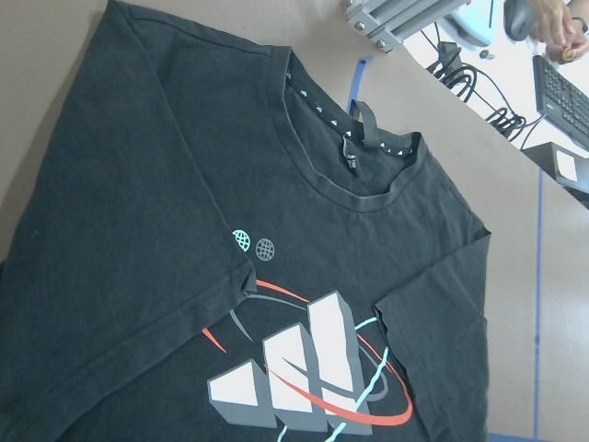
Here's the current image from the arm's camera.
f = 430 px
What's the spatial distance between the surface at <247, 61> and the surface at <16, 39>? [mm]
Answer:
162
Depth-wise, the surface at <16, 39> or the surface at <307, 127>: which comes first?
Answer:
surface at <16, 39>
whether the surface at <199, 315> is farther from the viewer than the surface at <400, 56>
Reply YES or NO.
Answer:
NO.
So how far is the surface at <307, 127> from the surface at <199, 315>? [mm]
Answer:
190
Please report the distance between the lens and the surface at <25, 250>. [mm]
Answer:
233
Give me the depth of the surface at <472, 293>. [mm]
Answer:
489
